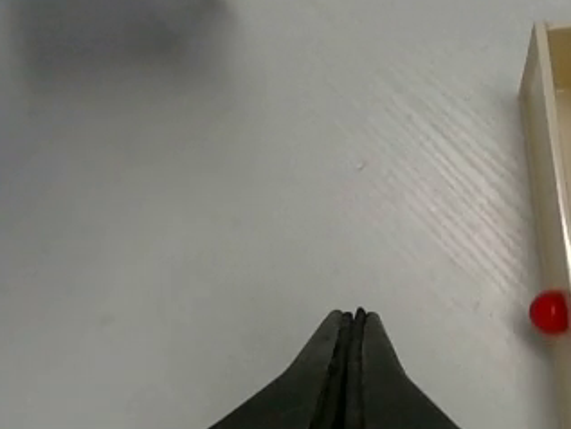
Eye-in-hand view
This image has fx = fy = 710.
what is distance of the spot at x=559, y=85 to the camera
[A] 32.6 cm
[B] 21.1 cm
A
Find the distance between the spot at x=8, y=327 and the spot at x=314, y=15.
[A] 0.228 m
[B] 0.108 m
A
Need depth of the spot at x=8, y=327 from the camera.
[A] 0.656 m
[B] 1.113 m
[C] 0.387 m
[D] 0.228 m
C
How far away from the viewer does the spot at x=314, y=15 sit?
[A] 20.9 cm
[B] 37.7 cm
B
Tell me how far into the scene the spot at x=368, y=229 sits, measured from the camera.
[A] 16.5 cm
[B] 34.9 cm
B
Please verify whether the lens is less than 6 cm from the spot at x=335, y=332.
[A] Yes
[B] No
B
